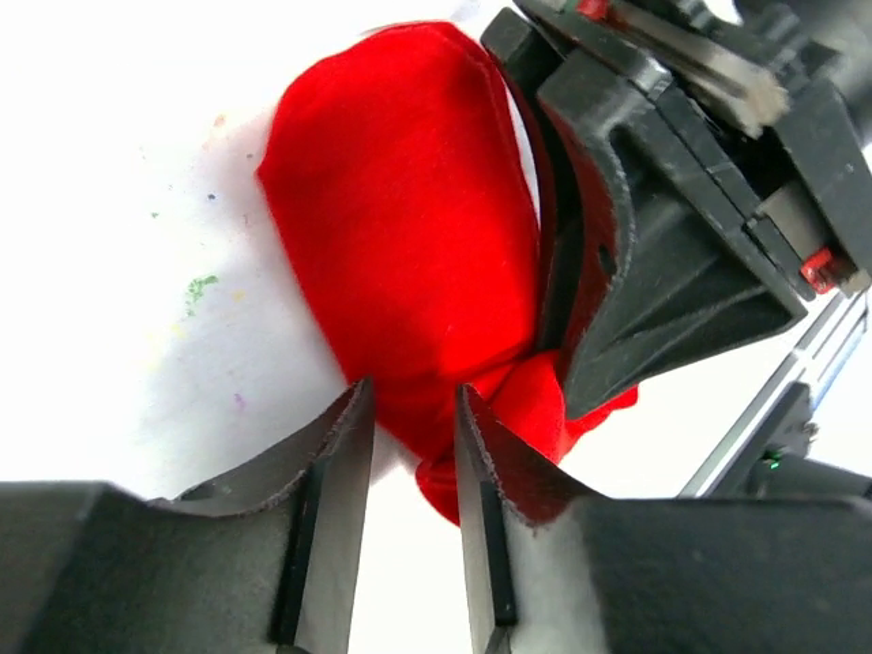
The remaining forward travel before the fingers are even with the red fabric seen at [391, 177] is 0.043 m.
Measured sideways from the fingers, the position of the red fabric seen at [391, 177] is 0.006 m to the left.
